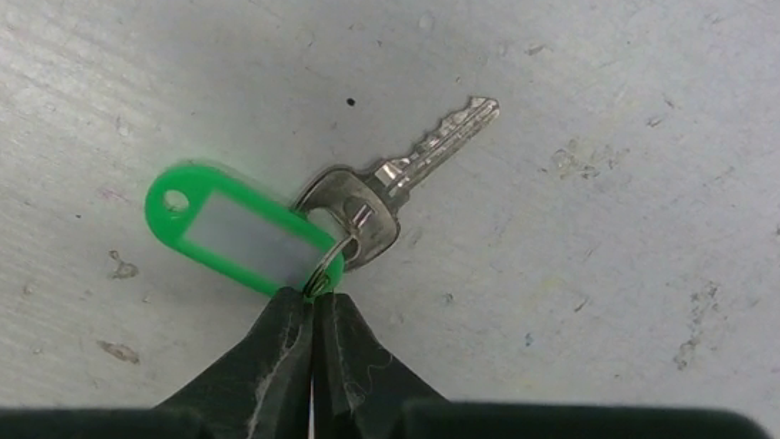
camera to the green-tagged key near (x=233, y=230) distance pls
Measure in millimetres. The green-tagged key near (x=233, y=230) lies at roughly 144 millimetres from the camera.
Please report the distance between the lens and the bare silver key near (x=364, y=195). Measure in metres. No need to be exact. The bare silver key near (x=364, y=195) appears at a camera distance of 0.14 metres.
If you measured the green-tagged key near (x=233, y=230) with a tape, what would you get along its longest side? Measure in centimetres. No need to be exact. Tip to tip, the green-tagged key near (x=233, y=230) measures about 4 centimetres.
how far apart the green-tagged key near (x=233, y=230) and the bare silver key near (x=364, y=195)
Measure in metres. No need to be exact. In the real scene, the green-tagged key near (x=233, y=230) and the bare silver key near (x=364, y=195) are separated by 0.03 metres, point to point.
